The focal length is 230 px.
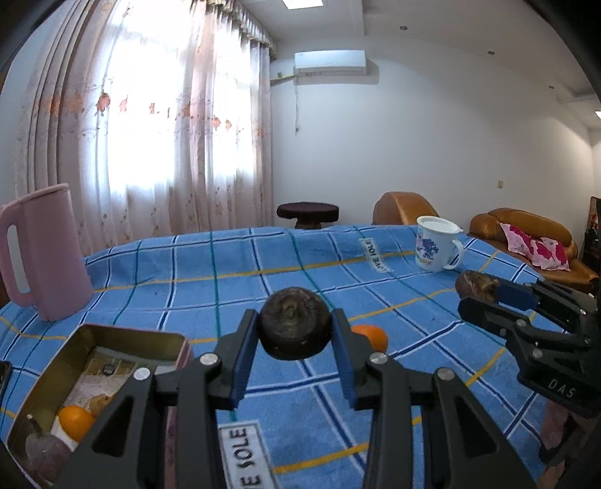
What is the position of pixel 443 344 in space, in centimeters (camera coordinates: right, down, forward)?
(17.7, 10.3, 21.6)

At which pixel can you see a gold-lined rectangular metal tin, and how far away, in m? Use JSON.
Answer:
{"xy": [127, 334], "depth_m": 0.180}

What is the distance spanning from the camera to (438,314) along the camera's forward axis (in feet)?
0.888

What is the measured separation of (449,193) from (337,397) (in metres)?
2.757

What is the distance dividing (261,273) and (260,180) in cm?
202.8

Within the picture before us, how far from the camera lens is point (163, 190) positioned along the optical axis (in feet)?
3.721

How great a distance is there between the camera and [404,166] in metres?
2.169

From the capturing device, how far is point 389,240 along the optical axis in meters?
0.478

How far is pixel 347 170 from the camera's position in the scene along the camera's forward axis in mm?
2354

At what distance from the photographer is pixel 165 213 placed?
117.3cm

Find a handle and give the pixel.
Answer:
[7,255]

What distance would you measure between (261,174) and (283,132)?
628mm

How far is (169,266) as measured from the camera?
1.230 feet

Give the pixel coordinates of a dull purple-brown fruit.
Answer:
[41,451]

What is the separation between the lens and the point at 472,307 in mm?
114

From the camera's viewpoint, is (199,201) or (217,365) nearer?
(217,365)

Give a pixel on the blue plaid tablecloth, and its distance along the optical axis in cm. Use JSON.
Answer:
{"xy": [233, 274], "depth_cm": 39.1}

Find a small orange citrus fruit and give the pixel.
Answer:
[75,421]

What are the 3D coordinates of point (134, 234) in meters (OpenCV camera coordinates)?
(-0.848, -0.121, 1.007)

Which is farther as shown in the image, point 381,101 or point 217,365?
point 381,101

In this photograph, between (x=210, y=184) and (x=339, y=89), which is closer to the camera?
(x=210, y=184)

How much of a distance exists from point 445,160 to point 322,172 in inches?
57.75

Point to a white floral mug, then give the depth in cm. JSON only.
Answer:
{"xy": [435, 245], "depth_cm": 39.0}
